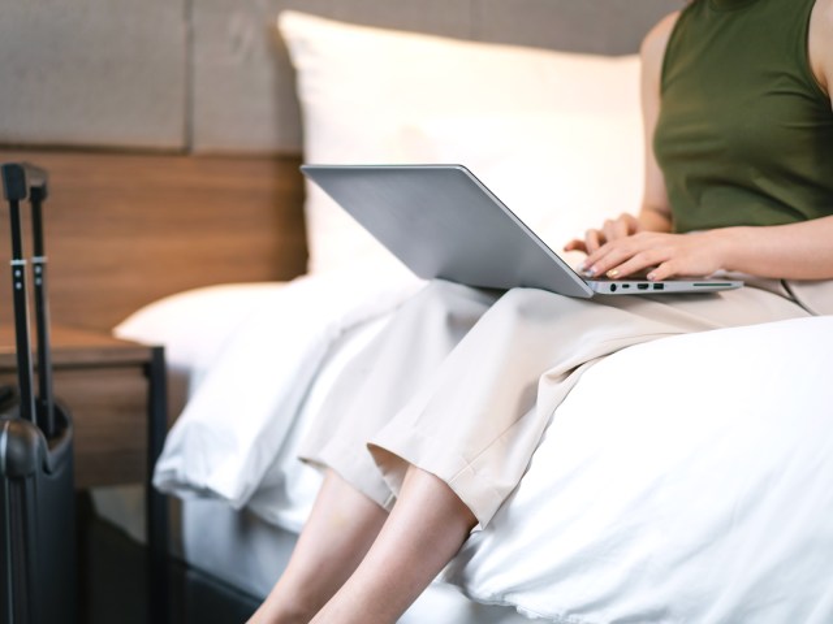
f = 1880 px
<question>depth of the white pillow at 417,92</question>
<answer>10 feet.</answer>
